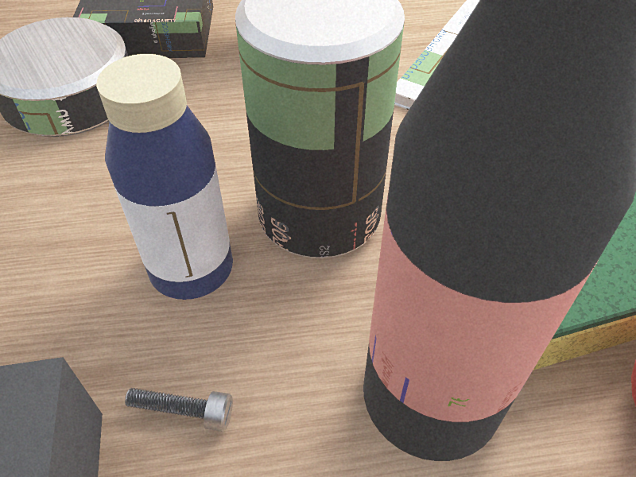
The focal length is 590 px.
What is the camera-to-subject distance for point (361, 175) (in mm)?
261

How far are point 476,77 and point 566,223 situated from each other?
0.123ft

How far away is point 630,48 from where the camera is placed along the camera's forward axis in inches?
4.45

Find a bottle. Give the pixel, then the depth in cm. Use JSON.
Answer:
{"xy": [164, 176], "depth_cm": 22.7}

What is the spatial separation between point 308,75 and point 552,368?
0.17 m

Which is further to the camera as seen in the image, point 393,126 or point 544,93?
point 393,126

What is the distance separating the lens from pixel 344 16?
0.730 feet

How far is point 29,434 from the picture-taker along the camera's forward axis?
194 mm

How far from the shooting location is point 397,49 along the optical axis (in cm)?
22.9

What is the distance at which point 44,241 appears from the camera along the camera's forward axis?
311 millimetres

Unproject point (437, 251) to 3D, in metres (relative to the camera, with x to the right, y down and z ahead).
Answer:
(0.029, 0.003, 0.146)

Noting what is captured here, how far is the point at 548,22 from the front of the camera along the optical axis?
10.8 cm

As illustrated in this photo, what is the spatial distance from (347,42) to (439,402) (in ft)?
0.42

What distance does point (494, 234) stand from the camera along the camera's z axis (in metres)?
0.13

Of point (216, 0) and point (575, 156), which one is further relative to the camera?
point (216, 0)

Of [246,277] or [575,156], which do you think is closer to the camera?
[575,156]

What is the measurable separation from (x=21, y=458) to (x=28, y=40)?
10.93 inches

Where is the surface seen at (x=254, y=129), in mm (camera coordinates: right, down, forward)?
(-27, -47, 254)
